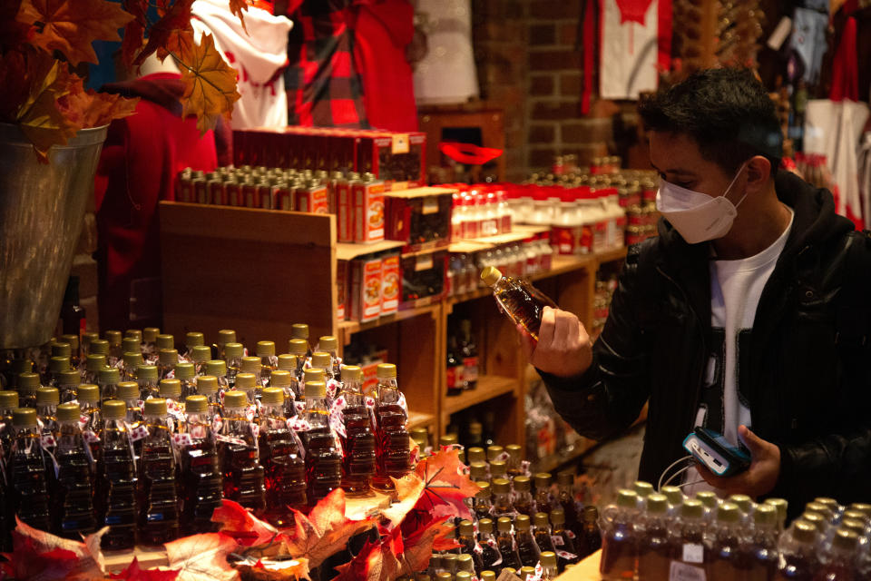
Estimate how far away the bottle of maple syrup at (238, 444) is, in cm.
163.3
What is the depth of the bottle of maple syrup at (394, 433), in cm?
186.5
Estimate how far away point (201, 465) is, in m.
1.59
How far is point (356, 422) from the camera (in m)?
1.80
